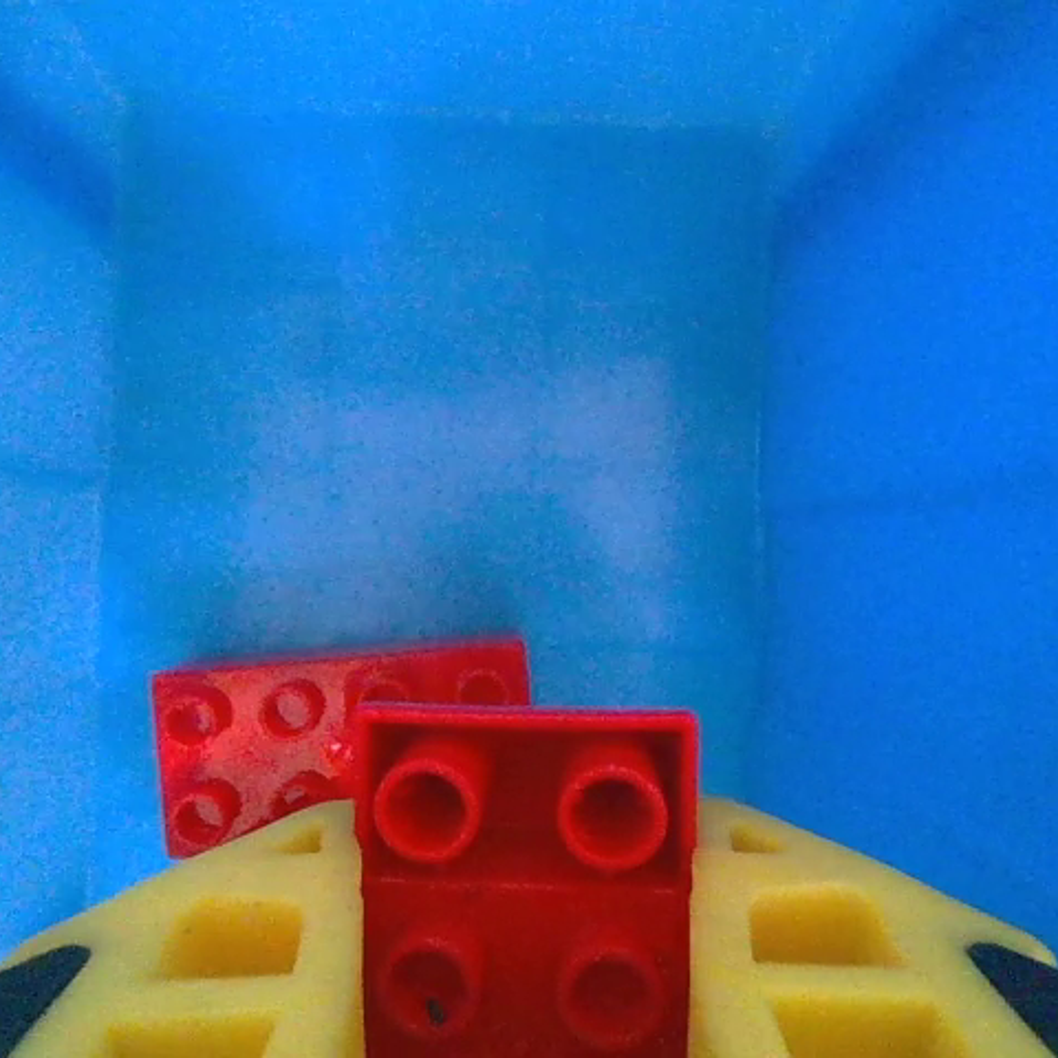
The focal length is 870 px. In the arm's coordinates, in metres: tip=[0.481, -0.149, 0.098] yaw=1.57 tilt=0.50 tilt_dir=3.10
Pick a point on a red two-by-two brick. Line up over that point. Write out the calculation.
Red two-by-two brick: pixel (527, 838)
Where the gripper would land: (518, 855)
Offset right in the picture ~ 0.001 m
Offset up in the picture ~ 0.006 m
Picture right, in the arm's axes = (cos(yaw), sin(yaw)) = (cos(1.57), sin(1.57)) = (0.001, 1.000)
Picture up, in the arm's axes = (-sin(yaw), cos(yaw)) = (-1.000, 0.001)
Move = offset right * picture right + offset up * picture up = 0.001 * (0.001, 1.000) + 0.006 * (-1.000, 0.001) = (-0.006, 0.001) m
Goal = tip + move = (0.481, -0.149) + (-0.006, 0.001) = (0.475, -0.148) m
Distance to move = sqrt((-0.006)**2 + 0.001**2) = 0.006 m
Lined up before moving (within 0.02 m)? 0.006 < 0.02, so yes
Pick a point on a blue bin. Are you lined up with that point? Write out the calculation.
Blue bin: pixel (728, 351)
Where the gripper would land: (518, 855)
Offset right in the picture ~ 0.042 m
Offset up in the picture ~ 0.073 m
Picture right, in the arm's axes = (cos(yaw), sin(yaw)) = (cos(1.57), sin(1.57)) = (0.001, 1.000)
Picture up, in the arm's axes = (-sin(yaw), cos(yaw)) = (-1.000, 0.001)
Move = offset right * picture right + offset up * picture up = 0.042 * (0.001, 1.000) + 0.073 * (-1.000, 0.001) = (-0.073, 0.042) m
Goal = tip + move = (0.481, -0.149) + (-0.073, 0.042) = (0.408, -0.107) m
Distance to move = sqrt((-0.073)**2 + 0.042**2) = 0.084 m
Lined up (within 0.02 m)? 0.084 >= 0.02, so no
